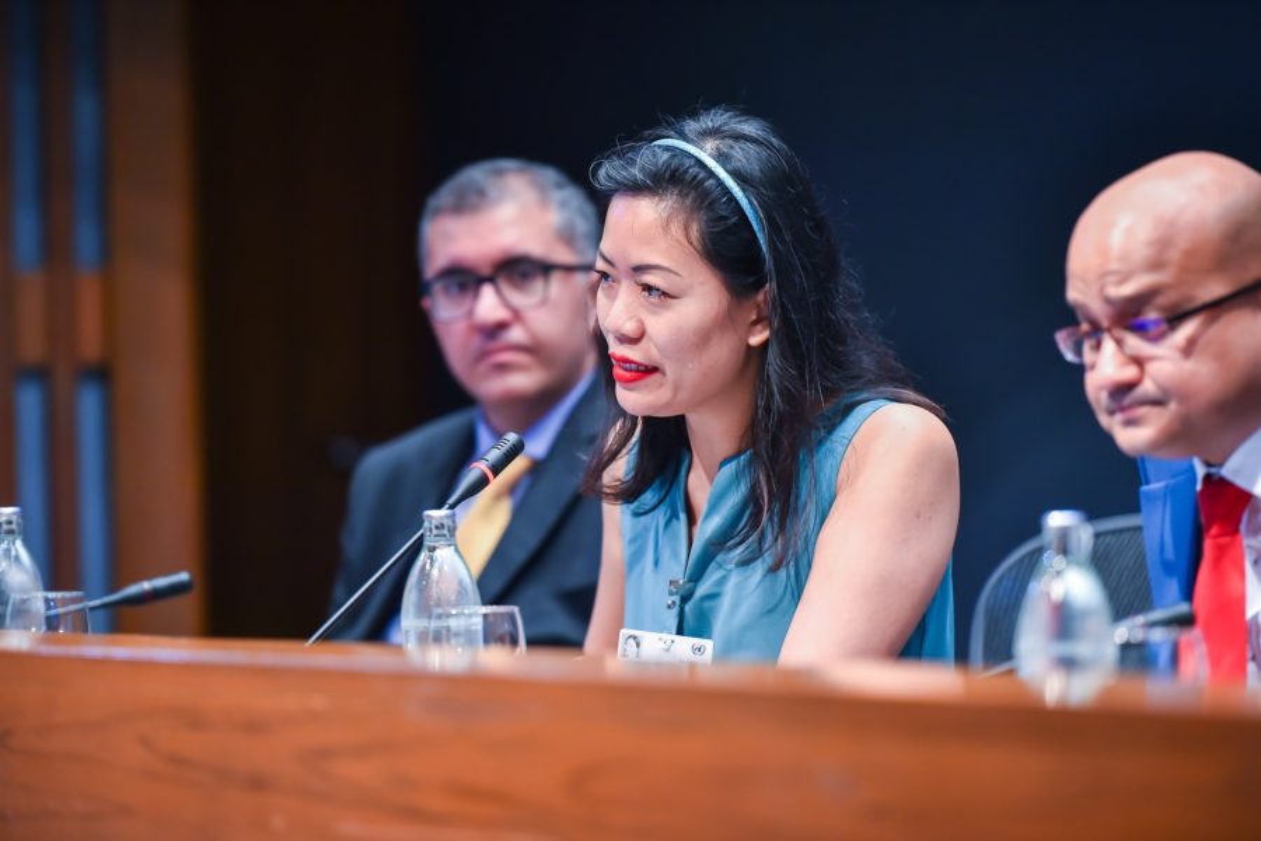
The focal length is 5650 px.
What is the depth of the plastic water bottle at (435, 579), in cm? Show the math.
Edges: (440, 510), (440, 645)
Real size: about 8.8 cm
Apparent size = 645 - 510 = 135 px
Distance = focal length * real size / apparent size = 5650 * 8.8 / 135 = 368.3 cm
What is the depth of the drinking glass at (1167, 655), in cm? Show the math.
Edges: (1117, 655), (1205, 655)
Real size: about 5.1 cm
Apparent size = 1205 - 1117 = 88 px
Distance = focal length * real size / apparent size = 5650 * 5.1 / 88 = 327.4 cm
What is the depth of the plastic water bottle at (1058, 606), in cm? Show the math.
Edges: (1064, 509), (1064, 703)
Real size: about 10.9 cm
Apparent size = 703 - 509 = 194 px
Distance = focal length * real size / apparent size = 5650 * 10.9 / 194 = 317.4 cm
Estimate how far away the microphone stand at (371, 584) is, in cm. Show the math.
Edges: (308, 645), (422, 530)
Real size: about 10.6 cm
Apparent size = sqrt((422 - 308)^2 + (645 - 530)^2) = 162 px
Distance = focal length * real size / apparent size = 5650 * 10.6 / 162 = 369.7 cm
